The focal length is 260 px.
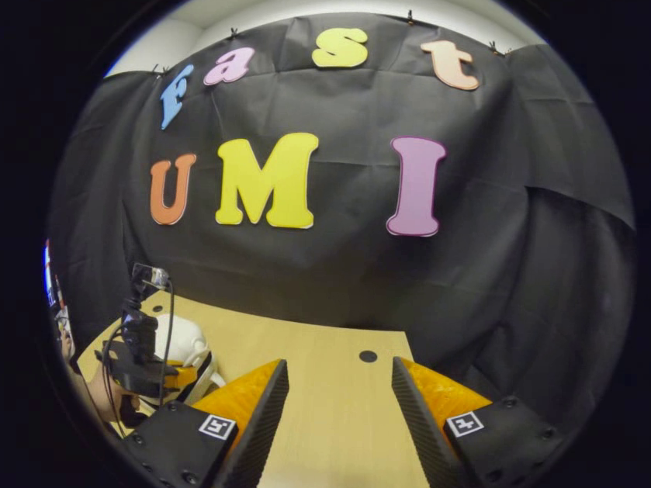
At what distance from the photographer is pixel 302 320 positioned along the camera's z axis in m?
0.841

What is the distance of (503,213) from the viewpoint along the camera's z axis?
0.704 m

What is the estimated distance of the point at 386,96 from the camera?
2.170 ft

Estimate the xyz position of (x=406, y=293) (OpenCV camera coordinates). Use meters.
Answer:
(0.264, 0.175, 0.779)

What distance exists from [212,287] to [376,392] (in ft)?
2.249

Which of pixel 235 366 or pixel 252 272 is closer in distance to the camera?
pixel 235 366

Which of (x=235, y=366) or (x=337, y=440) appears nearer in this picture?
(x=337, y=440)

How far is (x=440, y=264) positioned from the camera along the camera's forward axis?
2.466 ft

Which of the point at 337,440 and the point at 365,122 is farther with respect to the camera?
the point at 365,122

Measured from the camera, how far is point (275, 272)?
0.794 meters

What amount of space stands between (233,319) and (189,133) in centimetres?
78.7

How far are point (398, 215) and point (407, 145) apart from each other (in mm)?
239

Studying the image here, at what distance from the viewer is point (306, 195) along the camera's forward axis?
0.730 metres

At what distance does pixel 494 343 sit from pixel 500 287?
0.300 meters

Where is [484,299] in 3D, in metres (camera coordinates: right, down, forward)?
(0.571, 0.206, 0.767)

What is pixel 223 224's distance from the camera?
79.1 cm

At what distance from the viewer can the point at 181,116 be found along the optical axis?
0.746 metres
